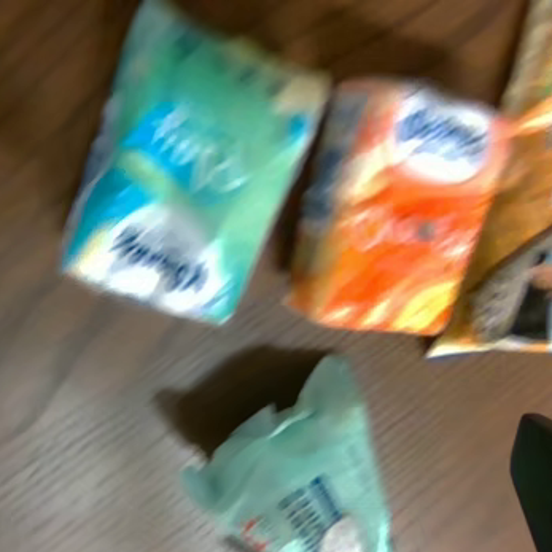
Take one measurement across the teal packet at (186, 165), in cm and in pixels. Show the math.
True size ≈ 7.1 cm
Edges: (133, 296), (239, 40)
Apparent size = √((239 − 133)² + (296 − 40)²) = 277 px
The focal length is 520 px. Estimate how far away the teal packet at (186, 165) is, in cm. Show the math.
Distance = focal length × true size / apparent size = 520 × 7.1 / 277 = 13.3 cm
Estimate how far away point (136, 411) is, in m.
0.18
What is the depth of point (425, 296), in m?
0.17
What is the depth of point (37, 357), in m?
0.17
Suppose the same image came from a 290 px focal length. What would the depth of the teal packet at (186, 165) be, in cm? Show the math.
Distance = focal length × true size / apparent size = 290 × 7.1 / 277 = 7.4 cm
